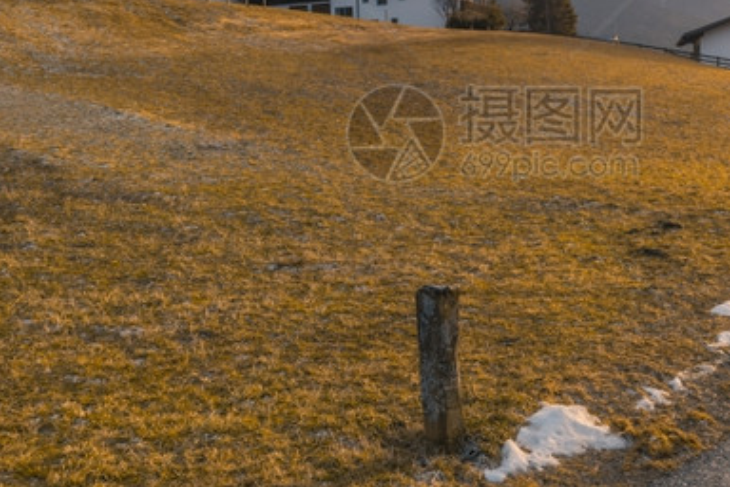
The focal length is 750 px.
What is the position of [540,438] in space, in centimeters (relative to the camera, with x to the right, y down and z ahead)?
(177, 190, 759)

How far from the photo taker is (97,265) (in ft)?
44.1

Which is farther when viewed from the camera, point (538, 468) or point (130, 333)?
point (130, 333)

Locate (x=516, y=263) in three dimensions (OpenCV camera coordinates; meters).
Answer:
(2.81, 0.36, 13.73)

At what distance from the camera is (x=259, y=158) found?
23.1 meters

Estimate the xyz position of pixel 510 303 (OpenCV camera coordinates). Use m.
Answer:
(2.27, 0.90, 11.55)

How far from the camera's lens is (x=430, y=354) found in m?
7.30

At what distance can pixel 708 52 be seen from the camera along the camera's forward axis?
6795 cm

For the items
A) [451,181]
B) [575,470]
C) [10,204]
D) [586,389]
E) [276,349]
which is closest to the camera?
[575,470]

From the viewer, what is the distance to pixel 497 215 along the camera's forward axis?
17496 mm

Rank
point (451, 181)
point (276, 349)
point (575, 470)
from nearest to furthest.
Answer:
point (575, 470)
point (276, 349)
point (451, 181)

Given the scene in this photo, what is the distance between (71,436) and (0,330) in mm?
3398

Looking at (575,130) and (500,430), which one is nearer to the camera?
(500,430)

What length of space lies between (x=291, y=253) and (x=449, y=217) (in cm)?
449

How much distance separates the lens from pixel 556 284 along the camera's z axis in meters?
12.4

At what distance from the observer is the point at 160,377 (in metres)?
9.46

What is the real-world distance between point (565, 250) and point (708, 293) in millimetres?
3456

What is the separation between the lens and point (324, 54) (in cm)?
4707

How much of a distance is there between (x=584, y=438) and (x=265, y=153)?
17.9 m

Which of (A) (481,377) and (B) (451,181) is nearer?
(A) (481,377)

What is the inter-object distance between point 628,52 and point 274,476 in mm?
63588

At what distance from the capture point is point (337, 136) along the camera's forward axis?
2778 centimetres

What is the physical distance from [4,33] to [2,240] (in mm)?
31696
